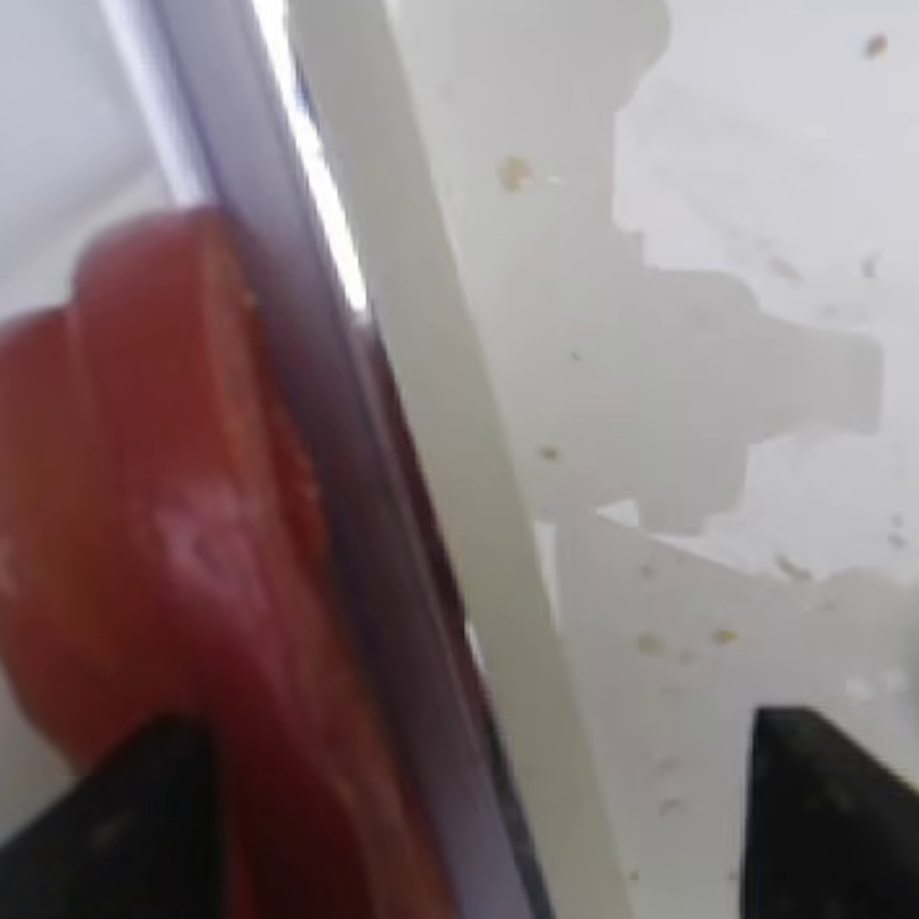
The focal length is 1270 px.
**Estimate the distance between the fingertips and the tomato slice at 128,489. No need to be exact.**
4 cm

